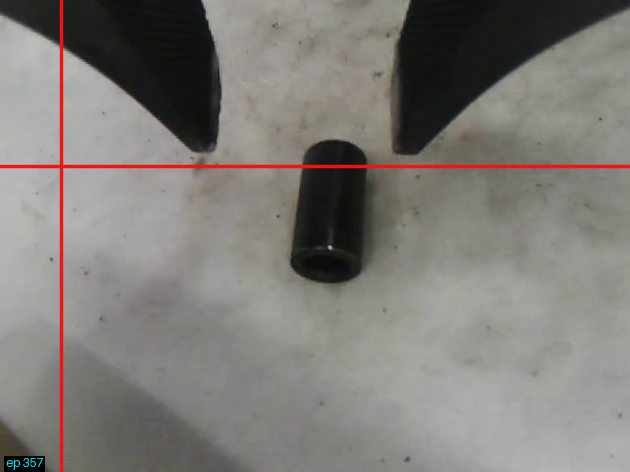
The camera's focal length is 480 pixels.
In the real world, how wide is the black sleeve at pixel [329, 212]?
1.8 cm
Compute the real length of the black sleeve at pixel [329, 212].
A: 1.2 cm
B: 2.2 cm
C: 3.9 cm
C
